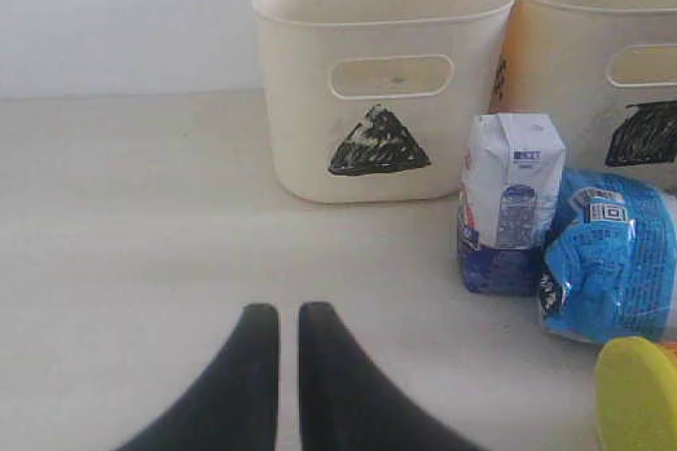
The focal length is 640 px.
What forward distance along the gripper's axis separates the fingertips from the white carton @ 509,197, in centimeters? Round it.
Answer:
Still 22 centimeters.
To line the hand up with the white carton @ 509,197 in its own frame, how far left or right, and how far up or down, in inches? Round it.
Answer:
Move 5 inches right and 2 inches down.
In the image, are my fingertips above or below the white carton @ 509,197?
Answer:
In the image, the fingertips are below the white carton @ 509,197.
